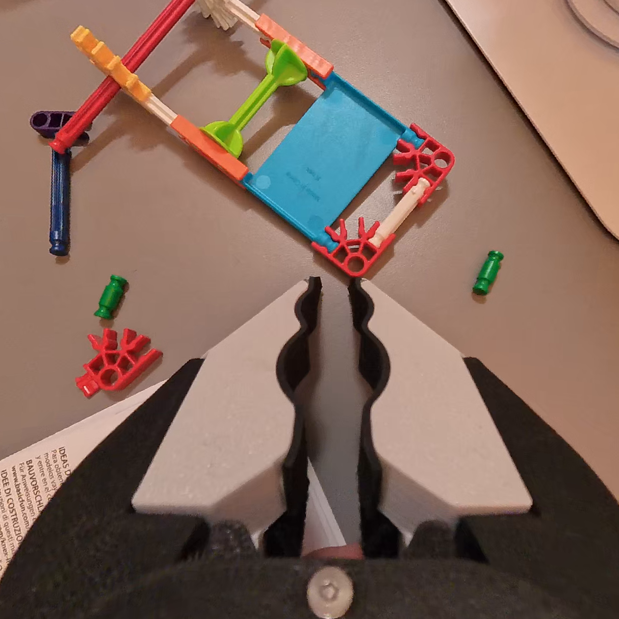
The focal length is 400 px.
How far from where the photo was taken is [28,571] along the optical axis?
5.7 centimetres

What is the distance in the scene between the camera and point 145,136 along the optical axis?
18.3cm

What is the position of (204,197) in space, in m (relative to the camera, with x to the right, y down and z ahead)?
(-0.043, -0.048, 0.173)

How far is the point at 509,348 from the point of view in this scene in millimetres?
144

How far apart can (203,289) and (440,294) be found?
95mm

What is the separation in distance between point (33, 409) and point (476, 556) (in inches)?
6.49

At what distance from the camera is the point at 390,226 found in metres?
0.153

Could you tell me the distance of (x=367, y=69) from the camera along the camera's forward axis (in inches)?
7.06

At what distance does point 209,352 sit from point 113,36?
0.184 meters

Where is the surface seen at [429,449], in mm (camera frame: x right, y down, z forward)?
(22, 26, 71)

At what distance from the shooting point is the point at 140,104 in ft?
0.612

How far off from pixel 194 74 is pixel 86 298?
4.40 inches

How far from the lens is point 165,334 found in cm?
16.0

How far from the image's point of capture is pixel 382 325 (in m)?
0.105

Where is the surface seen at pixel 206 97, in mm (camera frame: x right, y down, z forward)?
(-45, -95, 184)

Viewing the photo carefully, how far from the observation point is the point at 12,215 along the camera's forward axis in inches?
7.07
